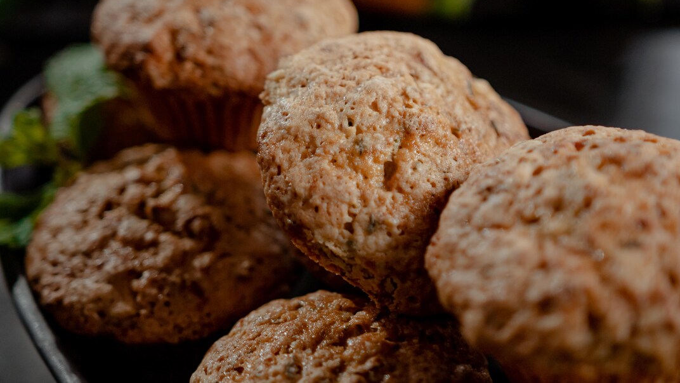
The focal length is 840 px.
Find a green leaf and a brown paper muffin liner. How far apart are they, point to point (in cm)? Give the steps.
Green leaf: pixel (80, 95), depth ≈ 28.9 cm
Brown paper muffin liner: pixel (205, 118), depth ≈ 26.1 cm
Gap across the image ≈ 5.1 cm
Depth gap = 28.9 − 26.1 = 2.8 cm
Total distance = √(gap across the image² + depth gap²) = √(5.1² + 2.8²) = 5.8 cm
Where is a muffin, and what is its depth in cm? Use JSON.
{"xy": [375, 154], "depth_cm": 19.6}
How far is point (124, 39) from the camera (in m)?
0.249
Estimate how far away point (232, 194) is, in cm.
25.0
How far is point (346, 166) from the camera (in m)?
0.195
